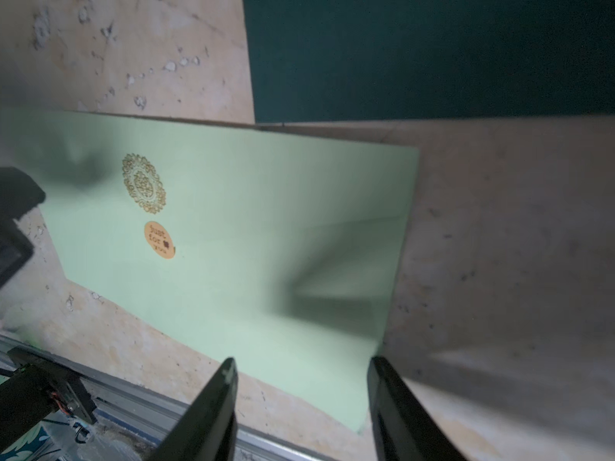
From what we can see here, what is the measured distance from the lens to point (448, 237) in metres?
0.07

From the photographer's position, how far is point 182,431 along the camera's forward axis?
69mm

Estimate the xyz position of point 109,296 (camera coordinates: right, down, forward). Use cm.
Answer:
(-13.8, 4.3, 17.4)

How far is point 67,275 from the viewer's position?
0.19 metres

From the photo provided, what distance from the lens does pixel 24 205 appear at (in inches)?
4.18

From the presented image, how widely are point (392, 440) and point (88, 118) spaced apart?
160 mm

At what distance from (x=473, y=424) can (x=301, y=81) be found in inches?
4.80

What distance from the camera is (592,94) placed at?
0.05 metres

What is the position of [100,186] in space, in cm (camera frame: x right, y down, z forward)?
(-10.7, -2.1, 12.7)

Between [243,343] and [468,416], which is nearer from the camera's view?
[468,416]

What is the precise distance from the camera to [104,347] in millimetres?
219

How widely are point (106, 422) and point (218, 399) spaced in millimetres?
332

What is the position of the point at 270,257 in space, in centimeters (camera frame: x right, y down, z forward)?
(-1.5, 1.0, 10.2)

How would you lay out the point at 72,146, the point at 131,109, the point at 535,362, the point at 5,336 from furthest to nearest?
the point at 5,336 > the point at 72,146 > the point at 131,109 > the point at 535,362

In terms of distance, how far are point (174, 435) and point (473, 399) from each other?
0.309ft

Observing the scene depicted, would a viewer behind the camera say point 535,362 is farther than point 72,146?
No

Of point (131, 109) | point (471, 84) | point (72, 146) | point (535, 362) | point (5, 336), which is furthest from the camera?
point (5, 336)

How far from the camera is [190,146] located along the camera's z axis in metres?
0.10

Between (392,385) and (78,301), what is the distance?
0.25 meters

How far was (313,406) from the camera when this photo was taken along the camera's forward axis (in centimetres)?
13.0

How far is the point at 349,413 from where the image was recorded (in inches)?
4.77

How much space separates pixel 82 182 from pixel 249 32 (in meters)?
0.12

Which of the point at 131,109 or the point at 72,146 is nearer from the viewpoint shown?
the point at 131,109
